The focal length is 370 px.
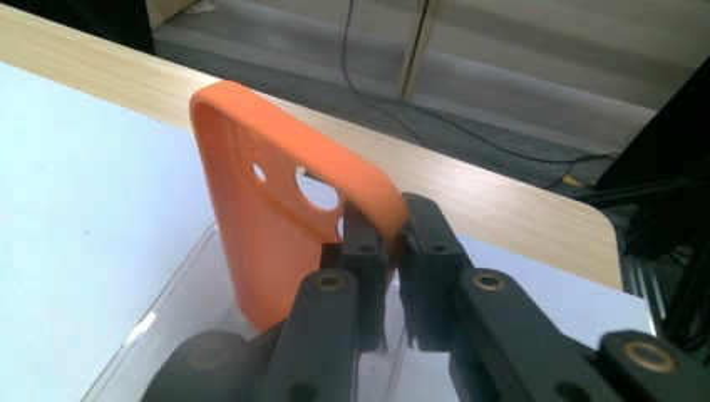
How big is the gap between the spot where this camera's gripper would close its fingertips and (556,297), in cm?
19.9

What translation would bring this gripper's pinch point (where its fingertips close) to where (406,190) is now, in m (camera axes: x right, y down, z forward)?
(0.036, -0.015, 0.208)

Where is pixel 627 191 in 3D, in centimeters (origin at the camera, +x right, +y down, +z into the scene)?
(80.9, -2.5, 107.2)

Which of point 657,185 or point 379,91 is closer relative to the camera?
point 657,185

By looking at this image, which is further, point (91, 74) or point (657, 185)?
point (657, 185)

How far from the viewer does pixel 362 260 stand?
75mm

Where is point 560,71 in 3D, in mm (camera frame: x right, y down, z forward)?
(710, -445, 1248)

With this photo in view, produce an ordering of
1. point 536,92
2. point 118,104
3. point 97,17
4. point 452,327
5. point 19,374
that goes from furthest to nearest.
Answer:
1. point 536,92
2. point 97,17
3. point 118,104
4. point 19,374
5. point 452,327

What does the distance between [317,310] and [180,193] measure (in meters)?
0.24

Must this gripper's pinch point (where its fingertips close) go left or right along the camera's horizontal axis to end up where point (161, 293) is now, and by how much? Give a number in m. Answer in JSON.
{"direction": "left", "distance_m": 0.125}

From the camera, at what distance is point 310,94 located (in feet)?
5.08

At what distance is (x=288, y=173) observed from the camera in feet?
0.34

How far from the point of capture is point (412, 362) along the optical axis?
0.694ft

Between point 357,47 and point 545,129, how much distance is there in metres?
0.87

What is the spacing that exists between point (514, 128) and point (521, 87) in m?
0.17

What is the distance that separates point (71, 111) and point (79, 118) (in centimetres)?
1.3

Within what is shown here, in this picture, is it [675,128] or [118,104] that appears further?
[675,128]

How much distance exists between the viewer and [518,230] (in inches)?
12.19

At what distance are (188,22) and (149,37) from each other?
0.65m

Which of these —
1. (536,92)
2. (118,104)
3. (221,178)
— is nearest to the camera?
(221,178)

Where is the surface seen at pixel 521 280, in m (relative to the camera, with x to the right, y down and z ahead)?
(0.117, 0.056, 0.254)

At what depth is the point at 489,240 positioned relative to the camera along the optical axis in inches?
11.79

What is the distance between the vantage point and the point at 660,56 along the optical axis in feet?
3.70

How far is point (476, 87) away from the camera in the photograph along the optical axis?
5.001 feet

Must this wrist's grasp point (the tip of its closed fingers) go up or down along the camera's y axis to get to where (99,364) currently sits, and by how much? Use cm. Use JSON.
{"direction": "down", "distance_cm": 8.0}

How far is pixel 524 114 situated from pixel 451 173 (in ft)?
4.59

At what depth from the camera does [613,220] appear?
1274 mm
